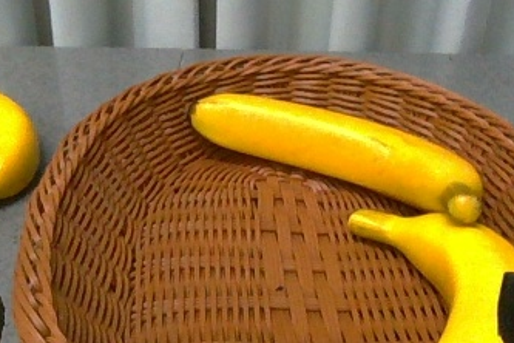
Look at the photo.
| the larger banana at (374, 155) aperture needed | 1.5 in. |
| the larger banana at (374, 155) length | 6.8 in. |
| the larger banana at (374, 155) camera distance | 14.1 in. |
